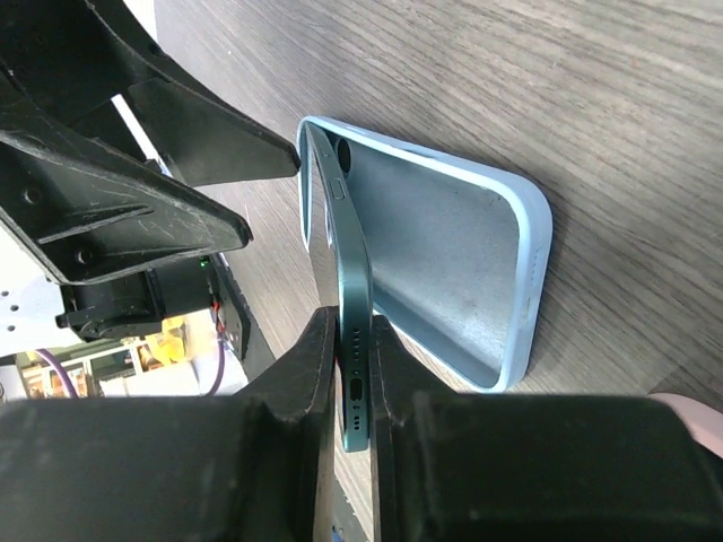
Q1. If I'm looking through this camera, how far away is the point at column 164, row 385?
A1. 80.6 centimeters.

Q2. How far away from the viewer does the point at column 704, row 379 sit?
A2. 10.0 centimeters.

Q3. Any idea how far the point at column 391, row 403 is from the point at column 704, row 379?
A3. Roughly 7.9 centimeters.

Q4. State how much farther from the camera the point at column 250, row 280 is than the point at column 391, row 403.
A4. Just about 33.6 centimeters.

